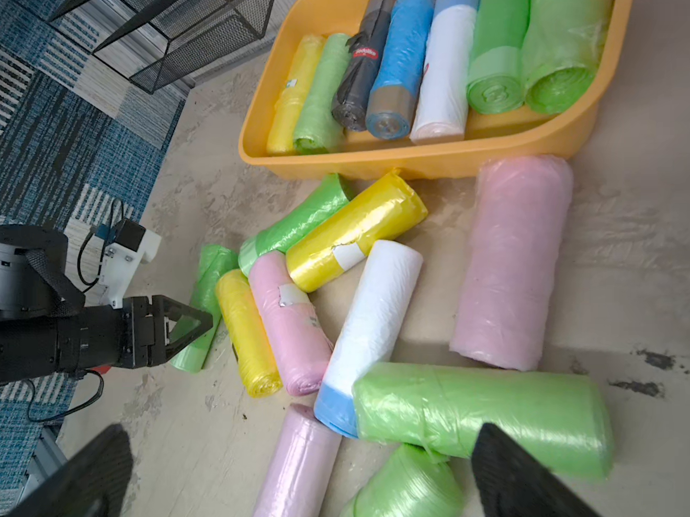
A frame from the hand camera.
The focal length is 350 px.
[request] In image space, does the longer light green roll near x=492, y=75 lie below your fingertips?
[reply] no
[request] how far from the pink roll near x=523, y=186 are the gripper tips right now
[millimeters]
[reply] 222mm
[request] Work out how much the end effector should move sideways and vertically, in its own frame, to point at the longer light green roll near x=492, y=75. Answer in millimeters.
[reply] 148mm right / 78mm up
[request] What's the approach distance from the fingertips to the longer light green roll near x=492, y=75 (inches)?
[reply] 9.5in
